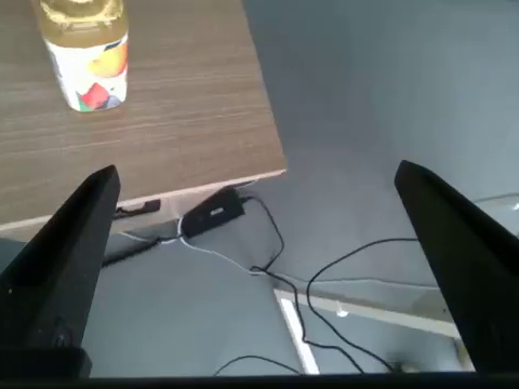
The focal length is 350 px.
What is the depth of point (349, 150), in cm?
134.5
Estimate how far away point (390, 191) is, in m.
1.388
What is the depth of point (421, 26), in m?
1.551
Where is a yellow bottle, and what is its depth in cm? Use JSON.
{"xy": [85, 54], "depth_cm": 24.0}
